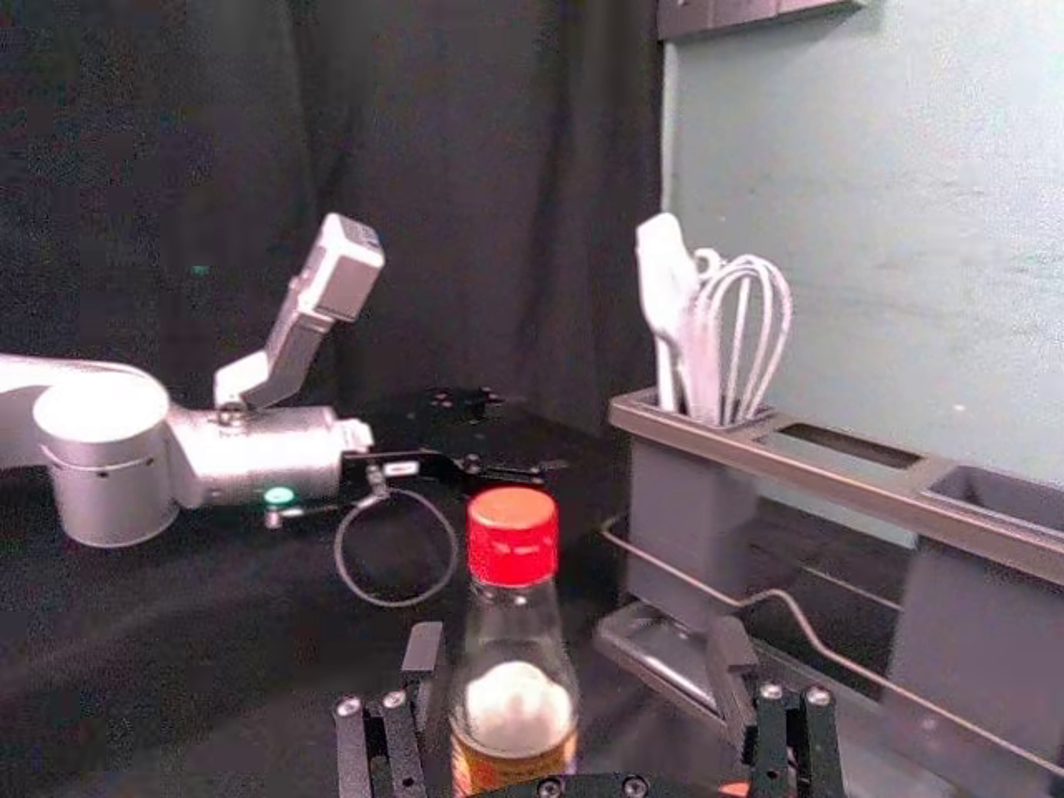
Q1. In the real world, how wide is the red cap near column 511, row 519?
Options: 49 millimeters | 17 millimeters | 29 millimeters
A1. 29 millimeters

